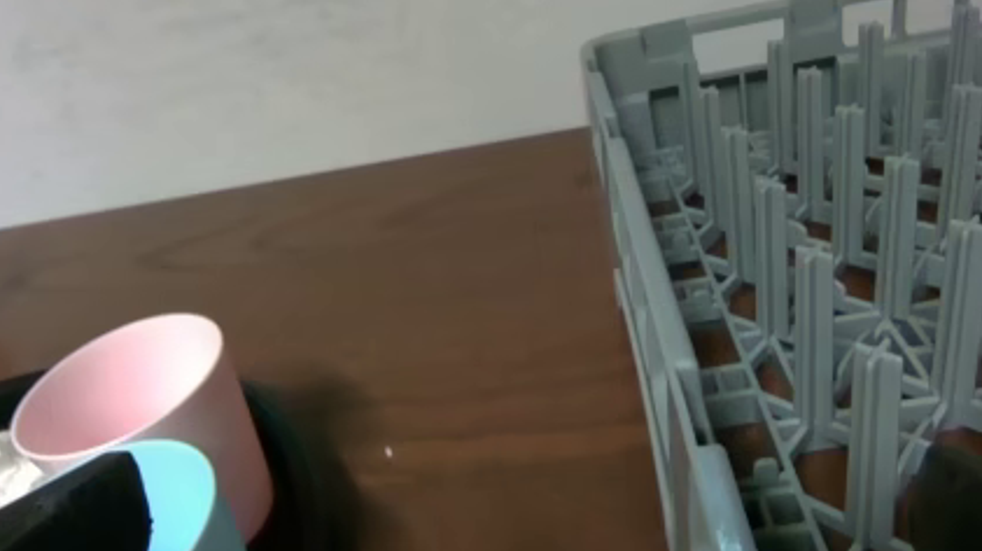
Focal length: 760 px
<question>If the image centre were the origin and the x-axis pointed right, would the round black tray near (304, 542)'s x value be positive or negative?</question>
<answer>Negative</answer>
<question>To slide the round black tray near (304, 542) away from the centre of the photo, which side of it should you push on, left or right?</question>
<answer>Right</answer>
